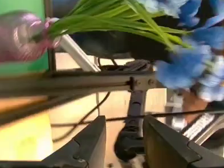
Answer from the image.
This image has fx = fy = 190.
Should you shift left or right to be lined up with the pink vase at 3,37? -> My answer: left.
Along the gripper's forward direction, how far do the fingertips have left to the pink vase at 3,37? -> Approx. 11.8 centimetres.
To aim at the pink vase at 3,37, must I shift up or down in what my camera sees? -> Up, toward the pink vase at 3,37.
